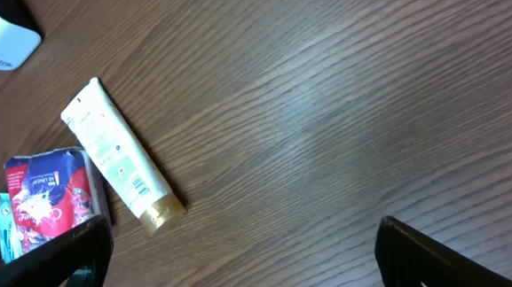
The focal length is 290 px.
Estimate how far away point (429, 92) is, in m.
0.257
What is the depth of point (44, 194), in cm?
34.5
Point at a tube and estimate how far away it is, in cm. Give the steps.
Pixel: (91, 117)
Edge pixels: (77, 95), (167, 229)
Span in the image = sqrt((167 - 77)^2 + (229 - 95)^2) = 161 px
Physical span ≈ 21.3 cm
Distance from the camera = focal length * physical span / span in the image = 290 * 21.3 / 161 = 38.4 cm
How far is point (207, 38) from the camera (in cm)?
32.5
